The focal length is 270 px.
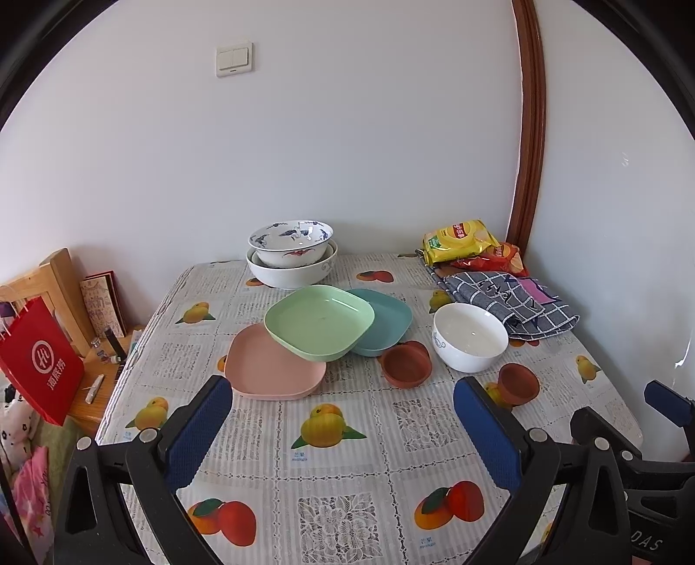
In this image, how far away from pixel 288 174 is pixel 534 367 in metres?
0.66

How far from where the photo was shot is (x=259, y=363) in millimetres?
371

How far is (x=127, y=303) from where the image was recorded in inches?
26.35

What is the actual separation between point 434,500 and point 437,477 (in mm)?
29

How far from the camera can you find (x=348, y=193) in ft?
2.04

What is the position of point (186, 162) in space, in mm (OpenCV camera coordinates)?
(-389, -348, 514)

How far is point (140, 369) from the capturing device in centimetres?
34.4

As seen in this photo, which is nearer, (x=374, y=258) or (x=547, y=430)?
(x=547, y=430)

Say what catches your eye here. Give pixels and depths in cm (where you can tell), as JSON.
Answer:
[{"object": "blue-patterned bowl", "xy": [291, 241], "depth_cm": 61.8}, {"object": "red bag", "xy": [41, 361]}, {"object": "large white bowl", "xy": [291, 272], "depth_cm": 48.3}, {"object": "wooden chair", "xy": [57, 278]}, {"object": "pink plate", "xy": [272, 370], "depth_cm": 36.4}, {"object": "folded checked cloth", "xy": [513, 302], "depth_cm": 47.2}]

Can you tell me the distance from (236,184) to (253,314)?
1.100 feet

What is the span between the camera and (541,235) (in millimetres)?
622

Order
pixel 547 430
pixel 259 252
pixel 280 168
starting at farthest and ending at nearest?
pixel 280 168 → pixel 259 252 → pixel 547 430

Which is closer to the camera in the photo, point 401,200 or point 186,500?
point 186,500

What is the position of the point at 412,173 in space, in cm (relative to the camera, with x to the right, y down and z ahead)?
(17.8, -33.1, 61.1)

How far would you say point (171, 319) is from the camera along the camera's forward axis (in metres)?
0.46

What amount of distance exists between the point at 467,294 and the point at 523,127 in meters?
0.60

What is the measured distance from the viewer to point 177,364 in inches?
14.33

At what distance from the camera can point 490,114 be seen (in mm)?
520
